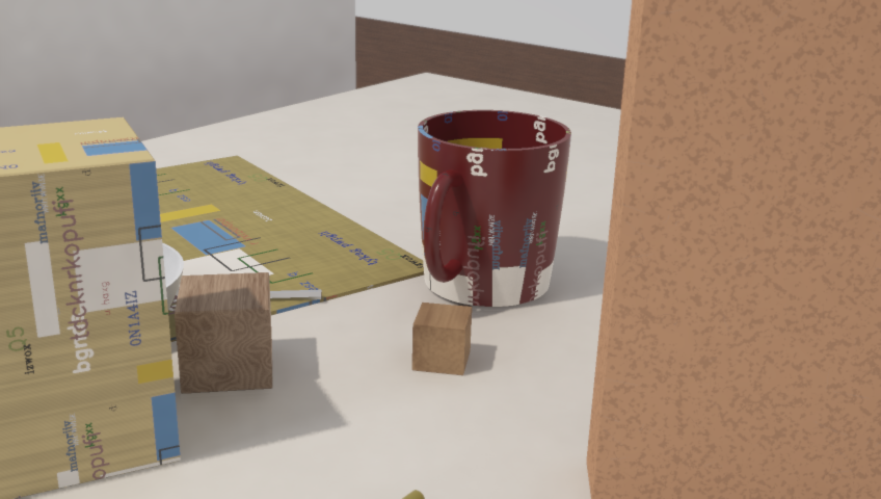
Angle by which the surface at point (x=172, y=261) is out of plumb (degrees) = 17 deg
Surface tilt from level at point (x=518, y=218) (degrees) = 87 deg
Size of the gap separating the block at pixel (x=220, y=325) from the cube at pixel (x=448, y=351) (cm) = 7.8 cm
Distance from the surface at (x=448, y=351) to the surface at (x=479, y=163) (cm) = 11.8 cm
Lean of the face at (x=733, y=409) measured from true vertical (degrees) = 0 deg
